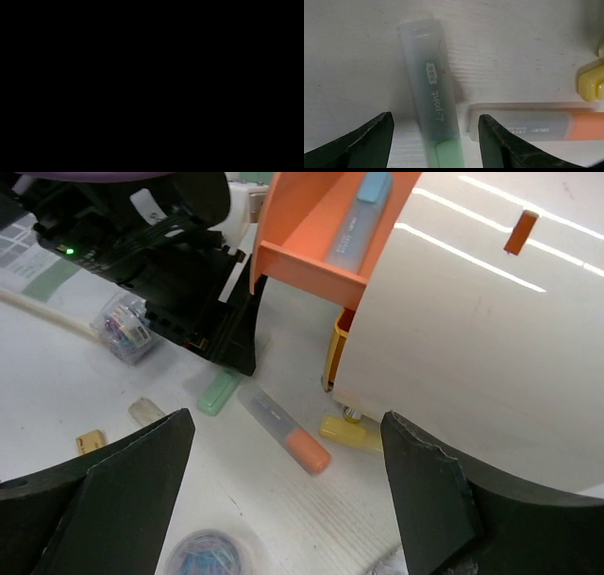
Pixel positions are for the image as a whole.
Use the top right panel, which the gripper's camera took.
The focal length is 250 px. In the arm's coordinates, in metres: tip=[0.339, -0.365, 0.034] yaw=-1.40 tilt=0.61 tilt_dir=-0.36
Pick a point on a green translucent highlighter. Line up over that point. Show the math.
Green translucent highlighter: at (427, 77)
Where the gripper would land: (434, 118)
Error right in the image ≈ -0.004 m
Error up in the image ≈ 0.026 m
Image right, in the arm's axes = (cos(yaw), sin(yaw)) = (cos(-1.40), sin(-1.40)) = (0.170, -0.985)
Image up, in the arm's axes = (-sin(yaw), cos(yaw)) = (0.985, 0.170)
Move = error right · image right + error up · image up = -0.004 · (0.170, -0.985) + 0.026 · (0.985, 0.170) = (0.025, 0.008) m
Target = tip + move = (0.339, -0.365) + (0.025, 0.008) = (0.364, -0.357) m
Distance to move = √(0.025² + 0.008²) = 0.026 m
Lined up to begin with (within 0.02 m)? 0.026 ≥ 0.02, so no
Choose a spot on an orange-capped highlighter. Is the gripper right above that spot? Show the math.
Orange-capped highlighter: at (543, 125)
Where the gripper would land: (434, 118)
Error right in the image ≈ 0.081 m
Error up in the image ≈ -0.018 m
Image right, in the arm's axes = (cos(yaw), sin(yaw)) = (cos(-1.40), sin(-1.40)) = (0.170, -0.985)
Image up, in the arm's axes = (-sin(yaw), cos(yaw)) = (0.985, 0.170)
Move = error right · image right + error up · image up = 0.081 · (0.170, -0.985) + (-0.018) · (0.985, 0.170) = (-0.004, -0.083) m
Target = tip + move = (0.339, -0.365) + (-0.004, -0.083) = (0.335, -0.448) m
Distance to move = √((-0.004)² + (-0.083)²) = 0.083 m
Lined up (within 0.02 m)? 0.083 ≥ 0.02, so no
